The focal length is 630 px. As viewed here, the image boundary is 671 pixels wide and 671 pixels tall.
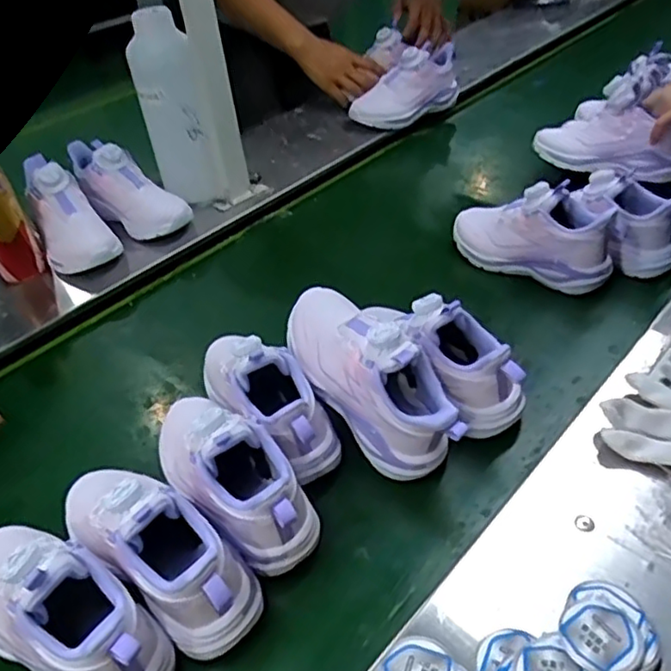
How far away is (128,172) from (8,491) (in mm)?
454

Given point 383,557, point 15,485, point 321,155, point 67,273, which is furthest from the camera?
point 321,155

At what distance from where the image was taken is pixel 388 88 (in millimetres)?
1100

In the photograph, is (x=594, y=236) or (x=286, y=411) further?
(x=594, y=236)

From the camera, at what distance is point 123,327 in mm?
799

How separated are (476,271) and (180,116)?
1.502 ft

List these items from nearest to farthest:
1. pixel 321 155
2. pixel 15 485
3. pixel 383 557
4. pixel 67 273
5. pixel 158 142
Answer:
pixel 383 557, pixel 15 485, pixel 67 273, pixel 158 142, pixel 321 155

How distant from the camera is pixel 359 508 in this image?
546 mm

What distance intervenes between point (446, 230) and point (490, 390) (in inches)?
13.99

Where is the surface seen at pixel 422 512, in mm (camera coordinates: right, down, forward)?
(74, 150, 535)

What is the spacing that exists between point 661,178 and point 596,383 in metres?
0.425

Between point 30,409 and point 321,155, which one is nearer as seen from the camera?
point 30,409

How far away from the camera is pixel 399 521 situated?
52.9 centimetres

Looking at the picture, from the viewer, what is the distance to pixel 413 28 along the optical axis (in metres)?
1.185

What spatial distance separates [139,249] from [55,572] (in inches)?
21.46

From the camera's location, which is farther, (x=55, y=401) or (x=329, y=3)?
(x=329, y=3)

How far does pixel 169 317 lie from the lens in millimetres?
823

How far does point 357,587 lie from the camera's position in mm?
484

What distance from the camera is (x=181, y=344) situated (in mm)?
747

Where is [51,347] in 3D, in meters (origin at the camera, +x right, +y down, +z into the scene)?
(-0.340, 0.015, 0.752)

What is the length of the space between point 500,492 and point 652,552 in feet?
0.406

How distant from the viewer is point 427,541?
50.9 centimetres

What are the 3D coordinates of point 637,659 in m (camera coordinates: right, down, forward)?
(0.185, 0.198, 0.386)
